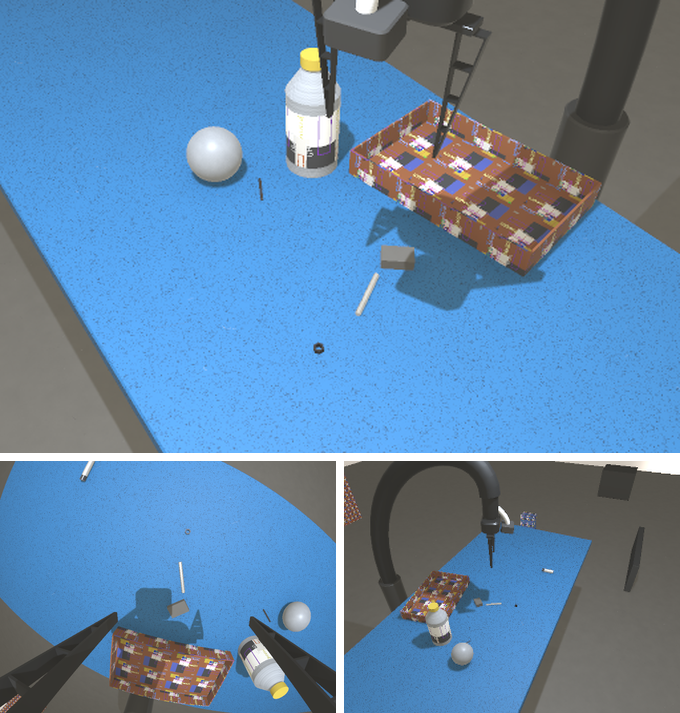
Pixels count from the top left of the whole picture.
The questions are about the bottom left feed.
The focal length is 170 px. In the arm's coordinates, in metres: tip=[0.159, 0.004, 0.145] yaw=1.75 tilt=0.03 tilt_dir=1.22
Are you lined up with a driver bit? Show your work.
Driver bit: at (181, 577)
Spot straight below the gripper: (181, 573)
Error right in the picture ~ 0.000 m
Error up in the picture ~ -0.005 m
Picture right, in the arm's axes = (cos(yaw), sin(yaw)) = (cos(1.75), sin(1.75)) = (-0.178, 0.984)
Picture up, in the arm's axes = (-sin(yaw), cos(yaw)) = (-0.984, -0.178)
Move = error right * picture right + error up * picture up = 0.000 * (-0.178, 0.984) + (-0.005) * (-0.984, -0.178) = (0.005, 0.001) m
Target = tip + move = (0.159, 0.004) + (0.005, 0.001) = (0.164, 0.005) m
Distance to move = sqrt(0.005**2 + 0.001**2) = 0.005 m
Lined up (within 0.02 m)? 0.005 < 0.02, so yes
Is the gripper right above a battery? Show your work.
Battery: at (87, 470)
Spot straight below the gripper: (181, 573)
Error right in the picture ~ -0.206 m
Error up in the picture ~ 0.216 m
Picture right, in the arm's axes = (cos(yaw), sin(yaw)) = (cos(1.75), sin(1.75)) = (-0.178, 0.984)
Picture up, in the arm's axes = (-sin(yaw), cos(yaw)) = (-0.984, -0.178)
Move = error right * picture right + error up * picture up = -0.206 * (-0.178, 0.984) + 0.216 * (-0.984, -0.178) = (-0.176, -0.241) m
Target = tip + move = (0.159, 0.004) + (-0.176, -0.241) = (-0.017, -0.237) m
Distance to move = sqrt((-0.176)**2 + (-0.241)**2) = 0.298 m
Lined up (within 0.02 m)? 0.298 >= 0.02, so no
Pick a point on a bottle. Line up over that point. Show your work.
Bottle: at (262, 667)
Spot straight below the gripper: (181, 573)
Error right in the picture ~ 0.144 m
Error up in the picture ~ -0.147 m
Picture right, in the arm's axes = (cos(yaw), sin(yaw)) = (cos(1.75), sin(1.75)) = (-0.178, 0.984)
Picture up, in the arm's axes = (-sin(yaw), cos(yaw)) = (-0.984, -0.178)
Move = error right * picture right + error up * picture up = 0.144 * (-0.178, 0.984) + (-0.147) * (-0.984, -0.178) = (0.119, 0.168) m
Target = tip + move = (0.159, 0.004) + (0.119, 0.168) = (0.278, 0.172) m
Distance to move = sqrt(0.119**2 + 0.168**2) = 0.206 m
Lined up before moving (within 0.02 m)? 0.206 >= 0.02, so no
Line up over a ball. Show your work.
Ball: at (297, 616)
Spot straight below the gripper: (181, 573)
Error right in the picture ~ 0.231 m
Error up in the picture ~ -0.072 m
Picture right, in the arm's axes = (cos(yaw), sin(yaw)) = (cos(1.75), sin(1.75)) = (-0.178, 0.984)
Picture up, in the arm's axes = (-sin(yaw), cos(yaw)) = (-0.984, -0.178)
Move = error right * picture right + error up * picture up = 0.231 * (-0.178, 0.984) + (-0.072) * (-0.984, -0.178) = (0.030, 0.240) m
Target = tip + move = (0.159, 0.004) + (0.030, 0.240) = (0.189, 0.244) m
Distance to move = sqrt(0.030**2 + 0.240**2) = 0.242 m
Lined up before moving (within 0.02 m)? 0.242 >= 0.02, so no
